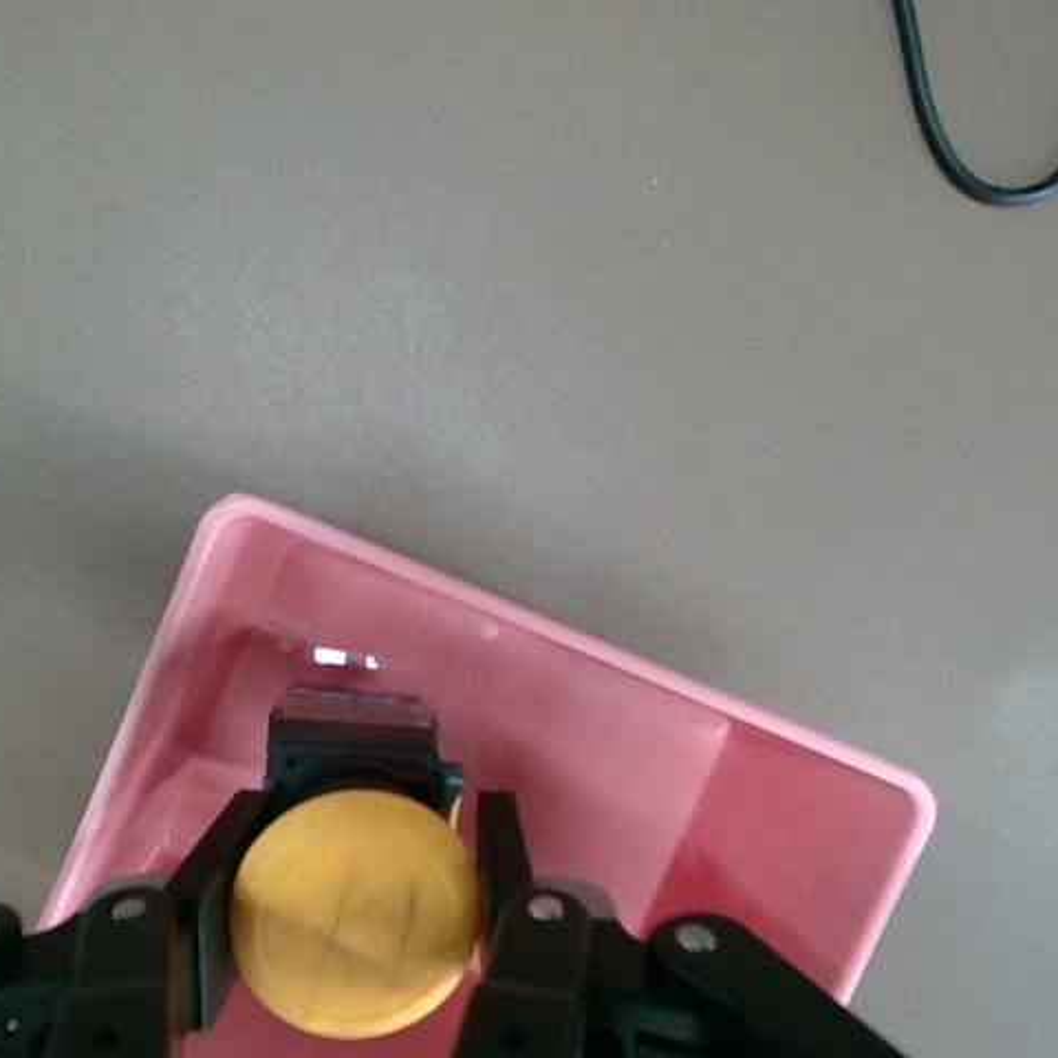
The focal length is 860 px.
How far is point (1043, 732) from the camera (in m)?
0.233
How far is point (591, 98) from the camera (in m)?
0.213
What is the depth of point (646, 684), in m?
0.222
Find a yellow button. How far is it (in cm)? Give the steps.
Location: (355, 913)
Edge pixels: (232, 913), (477, 913)
Span in the image = 477 - 232 = 245 px
Physical span ≈ 3.7 cm
Distance = focal length · physical span / span in the image = 860 · 3.7 / 245 = 13.0 cm
